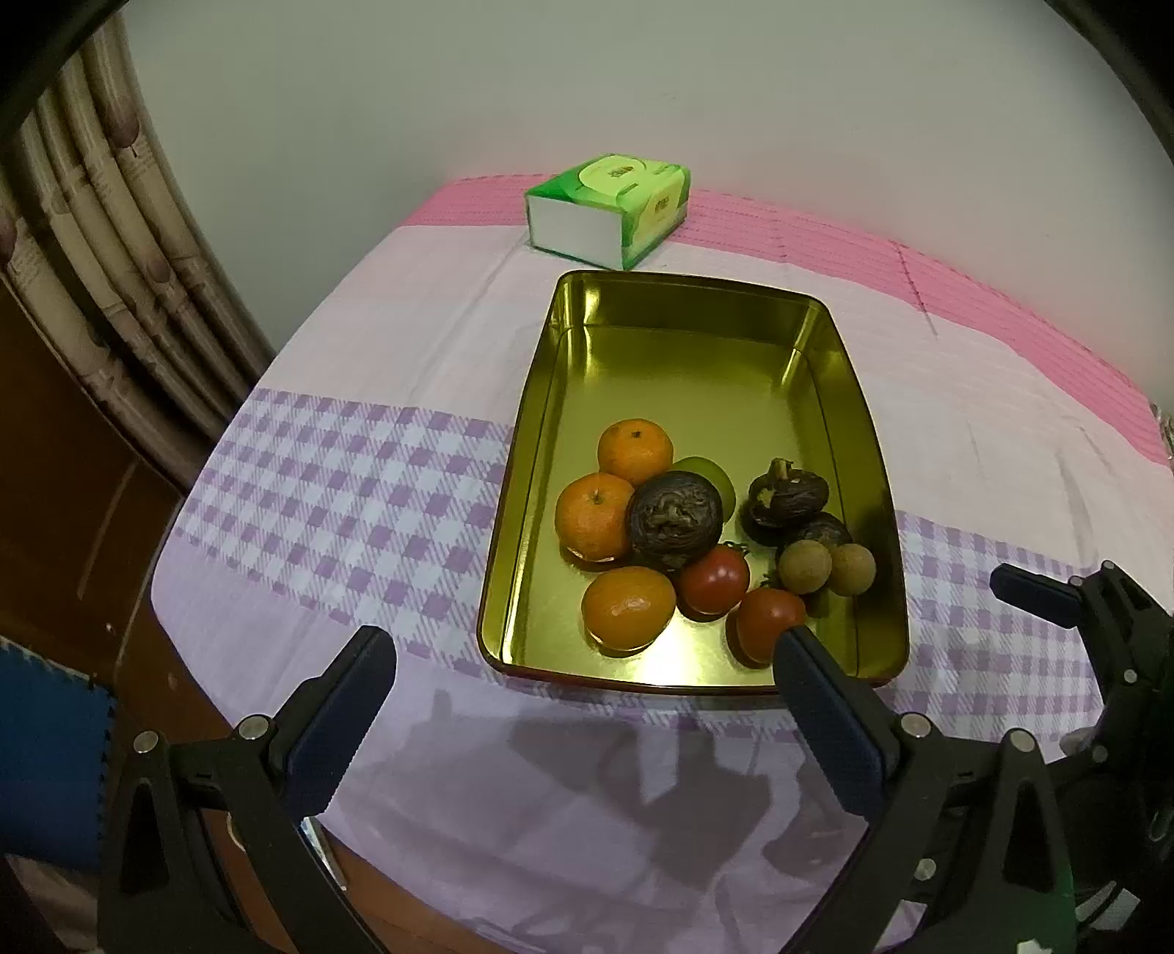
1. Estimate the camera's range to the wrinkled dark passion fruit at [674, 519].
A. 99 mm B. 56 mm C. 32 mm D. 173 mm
D.
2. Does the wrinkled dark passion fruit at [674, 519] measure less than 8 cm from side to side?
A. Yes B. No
A.
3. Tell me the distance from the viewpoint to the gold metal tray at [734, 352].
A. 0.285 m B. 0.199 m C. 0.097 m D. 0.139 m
A.
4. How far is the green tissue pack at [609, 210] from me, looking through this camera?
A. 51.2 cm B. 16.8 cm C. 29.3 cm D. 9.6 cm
C.
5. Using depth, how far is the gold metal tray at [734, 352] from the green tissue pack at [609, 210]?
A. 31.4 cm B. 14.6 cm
B.
